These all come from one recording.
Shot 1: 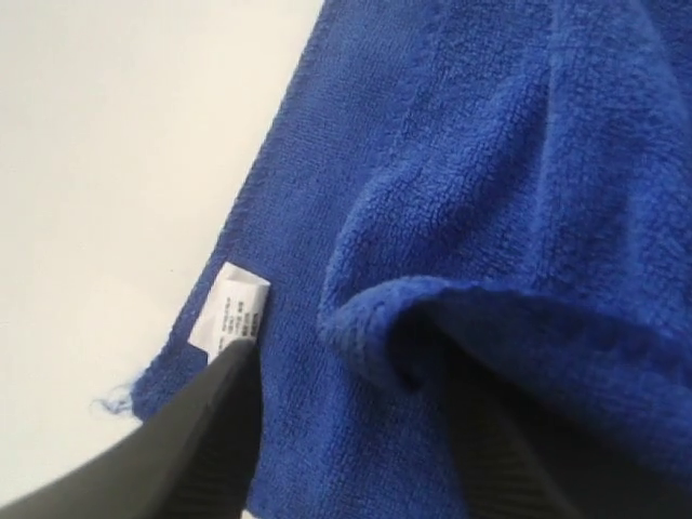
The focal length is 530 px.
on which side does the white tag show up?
left
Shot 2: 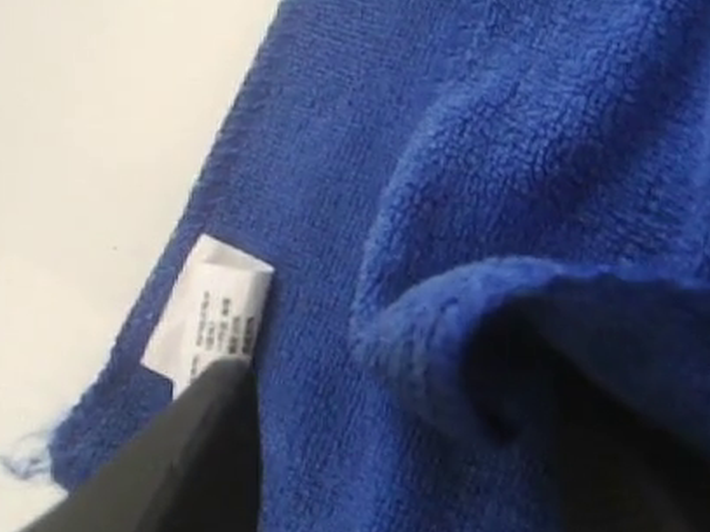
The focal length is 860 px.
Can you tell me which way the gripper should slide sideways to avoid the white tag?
right
